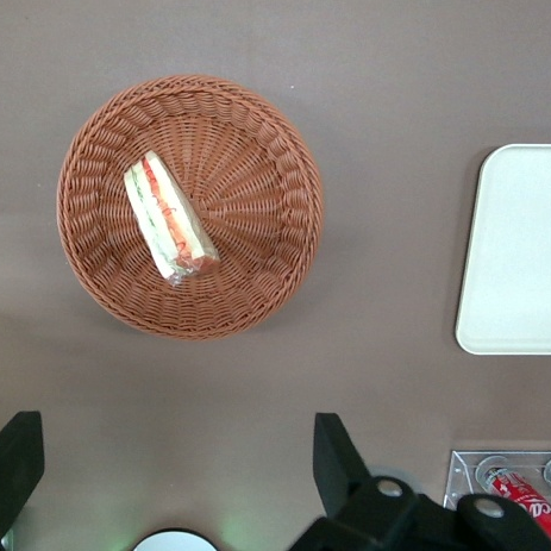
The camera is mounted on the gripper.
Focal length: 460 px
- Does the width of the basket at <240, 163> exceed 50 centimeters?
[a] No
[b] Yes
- a
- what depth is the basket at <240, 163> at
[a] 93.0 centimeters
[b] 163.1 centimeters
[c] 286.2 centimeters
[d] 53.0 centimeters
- d
